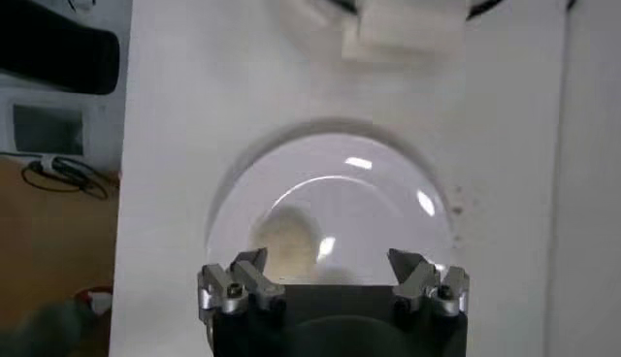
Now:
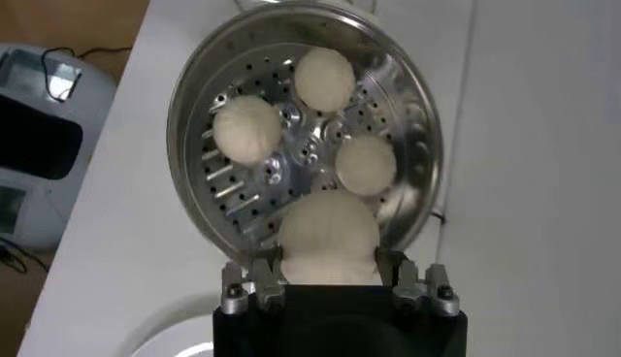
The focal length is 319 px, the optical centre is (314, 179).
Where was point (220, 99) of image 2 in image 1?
out of view
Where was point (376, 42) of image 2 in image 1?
out of view
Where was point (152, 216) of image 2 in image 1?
[218, 37]
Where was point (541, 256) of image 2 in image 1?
out of view
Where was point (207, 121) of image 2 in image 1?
out of view
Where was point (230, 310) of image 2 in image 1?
on the gripper
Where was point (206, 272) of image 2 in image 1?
[294, 94]
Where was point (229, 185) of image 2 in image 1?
out of view
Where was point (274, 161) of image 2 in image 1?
out of view
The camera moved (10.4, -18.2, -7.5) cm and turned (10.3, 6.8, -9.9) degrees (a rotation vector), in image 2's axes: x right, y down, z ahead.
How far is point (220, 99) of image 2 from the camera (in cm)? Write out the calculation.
Same point in image 1: out of view, so can't triangulate
Depth by eye ~ 37.7 cm
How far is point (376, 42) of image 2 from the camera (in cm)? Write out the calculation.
Same point in image 1: out of view, so can't triangulate
Depth by eye ~ 36.5 cm
